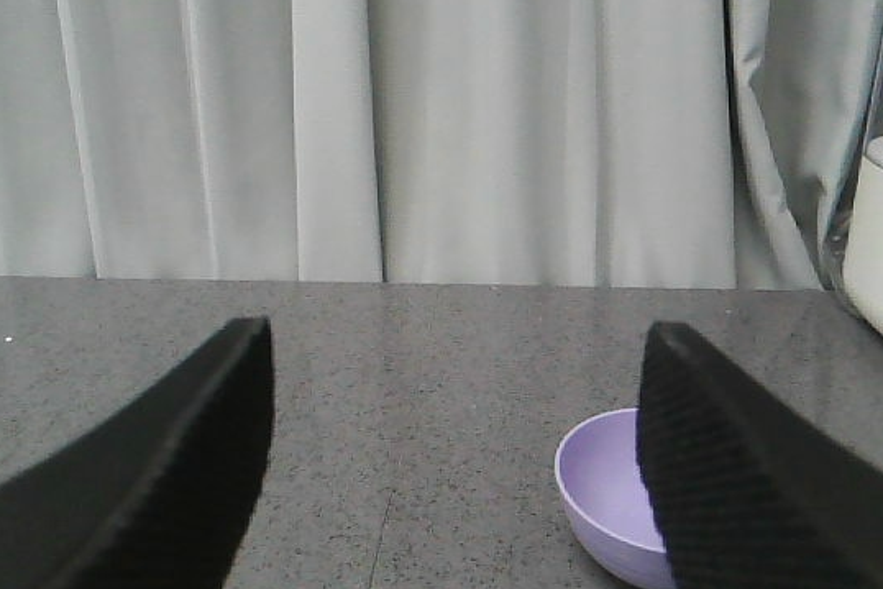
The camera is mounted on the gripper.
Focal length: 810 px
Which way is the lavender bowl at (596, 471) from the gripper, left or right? Right
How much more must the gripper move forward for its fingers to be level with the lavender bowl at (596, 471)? 32 cm
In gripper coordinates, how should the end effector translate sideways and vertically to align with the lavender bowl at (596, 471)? Right 9 cm / down 30 cm
